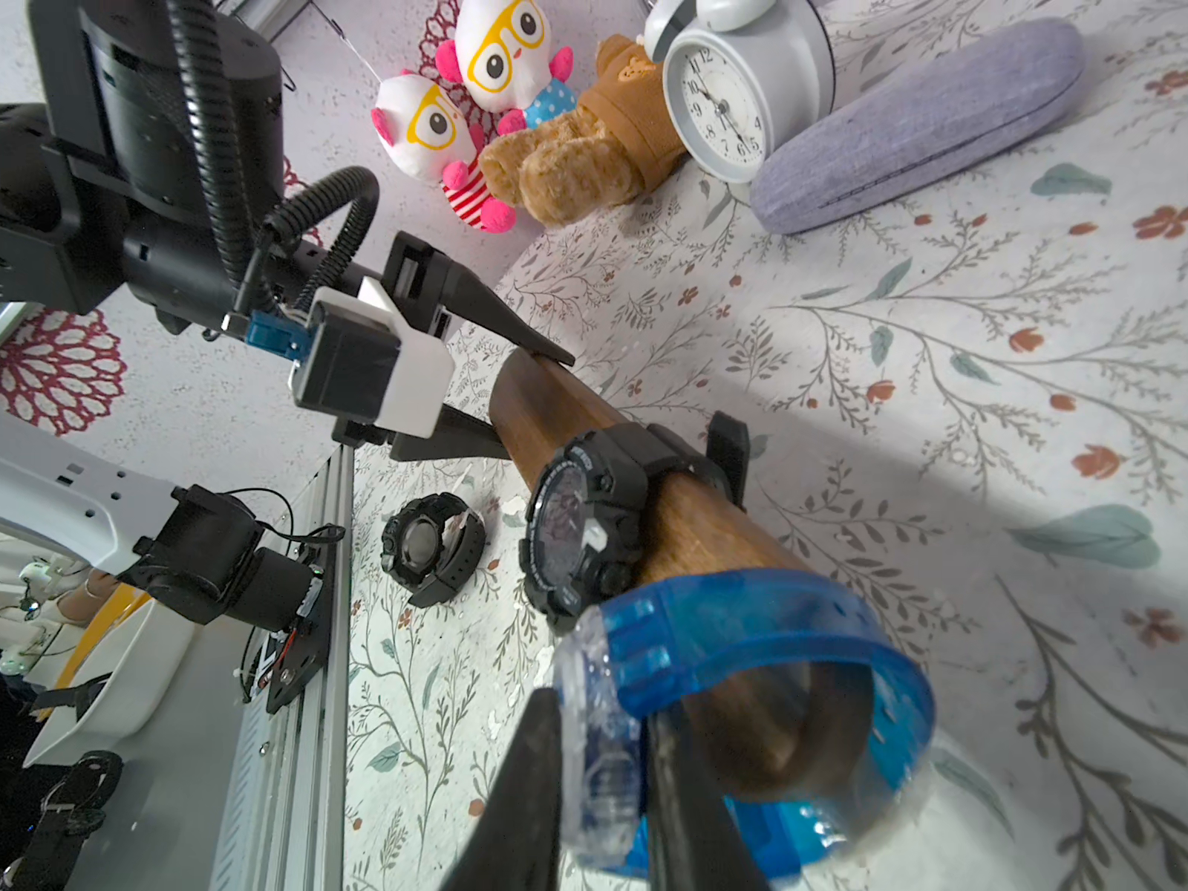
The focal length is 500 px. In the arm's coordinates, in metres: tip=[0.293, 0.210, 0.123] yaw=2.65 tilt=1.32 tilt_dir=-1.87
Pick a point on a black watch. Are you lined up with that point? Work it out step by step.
Black watch: pixel (424, 555)
Going straight down, the gripper lands at: (820, 827)
Offset right in the picture: about -0.245 m
Offset up in the picture: about 0.178 m
Picture right, in the arm's axes = (cos(yaw), sin(yaw)) = (cos(2.65), sin(2.65)) = (-0.882, 0.472)
Picture up, in the arm's axes = (-sin(yaw), cos(yaw)) = (-0.472, -0.882)
Move = offset right * picture right + offset up * picture up = -0.245 * (-0.882, 0.472) + 0.178 * (-0.472, -0.882) = (0.132, -0.273) m
Goal = tip + move = (0.293, 0.210) + (0.132, -0.273) = (0.425, -0.063) m
Length of the move = sqrt(0.132^2 + (-0.273)^2) = 0.303 m
Lined up (within 0.02 m)? 0.303 >= 0.02, so no
